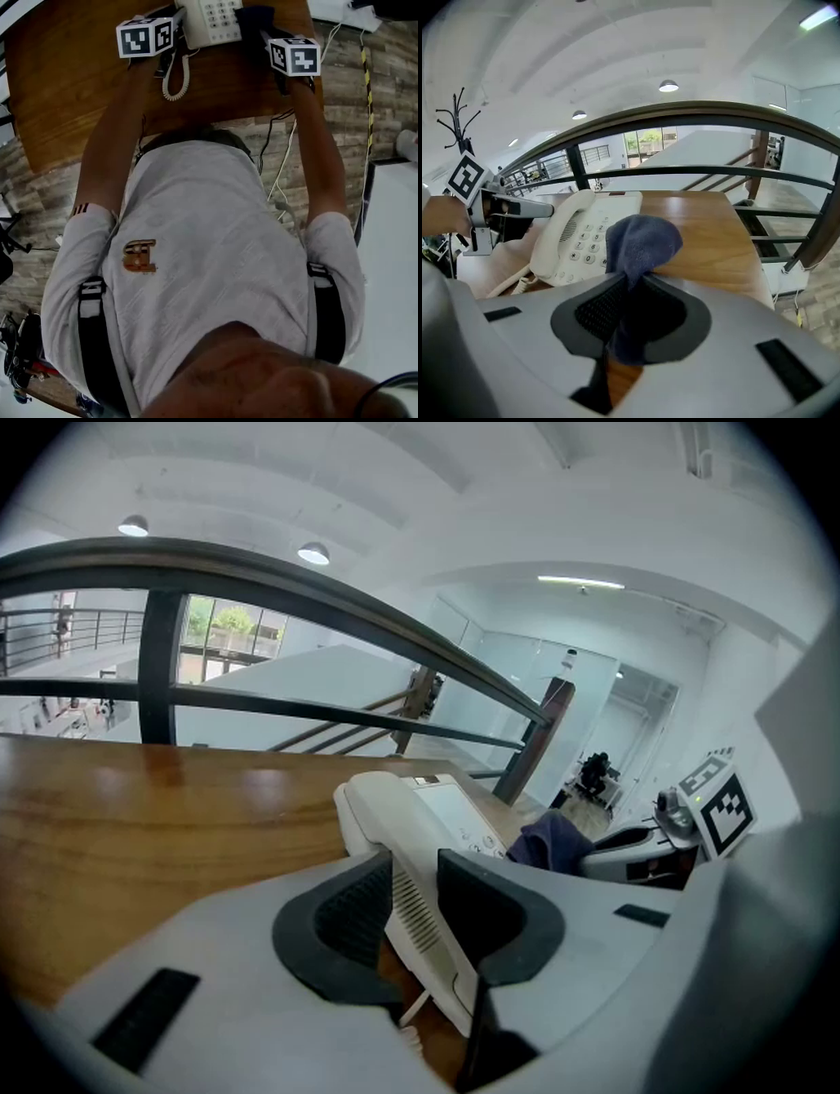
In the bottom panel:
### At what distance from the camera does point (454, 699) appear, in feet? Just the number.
16.5

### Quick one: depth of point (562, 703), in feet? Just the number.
4.4

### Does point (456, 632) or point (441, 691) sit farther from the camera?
point (441, 691)

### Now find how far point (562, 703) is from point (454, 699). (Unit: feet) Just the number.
12.6

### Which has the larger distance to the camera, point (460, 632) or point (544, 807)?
point (460, 632)

